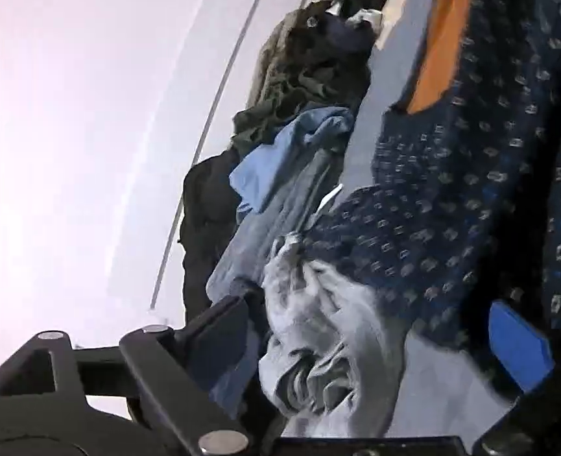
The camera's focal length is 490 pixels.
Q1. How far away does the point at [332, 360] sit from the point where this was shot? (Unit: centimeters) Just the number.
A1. 30.9

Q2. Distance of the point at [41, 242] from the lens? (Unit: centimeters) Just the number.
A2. 179.9

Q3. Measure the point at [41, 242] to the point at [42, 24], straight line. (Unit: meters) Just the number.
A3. 0.865

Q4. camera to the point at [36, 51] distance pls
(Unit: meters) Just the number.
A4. 1.702

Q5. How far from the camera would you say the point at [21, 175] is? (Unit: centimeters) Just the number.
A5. 176.6

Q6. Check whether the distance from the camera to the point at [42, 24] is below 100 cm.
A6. no

